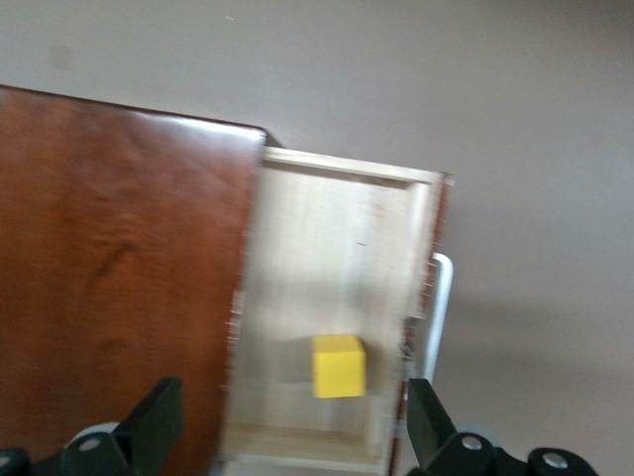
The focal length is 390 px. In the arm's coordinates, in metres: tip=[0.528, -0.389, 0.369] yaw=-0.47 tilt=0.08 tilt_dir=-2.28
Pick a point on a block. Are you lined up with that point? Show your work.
Block: at (339, 365)
Going straight down, the gripper lands at: (315, 260)
Error right in the picture: about 0.024 m
Error up in the picture: about -0.100 m
Picture right, in the arm's axes = (cos(yaw), sin(yaw)) = (cos(-0.47), sin(-0.47)) = (0.892, -0.453)
Picture up, in the arm's axes = (-sin(yaw), cos(yaw)) = (0.453, 0.892)
Move = error right * picture right + error up * picture up = 0.024 * (0.892, -0.453) + (-0.100) * (0.453, 0.892) = (-0.024, -0.100) m
New position = tip + move = (0.528, -0.389) + (-0.024, -0.100) = (0.504, -0.489) m
Distance to move = sqrt((-0.024)^2 + (-0.100)^2) = 0.103 m
Lined up (within 0.02 m)? 0.103 >= 0.02, so no
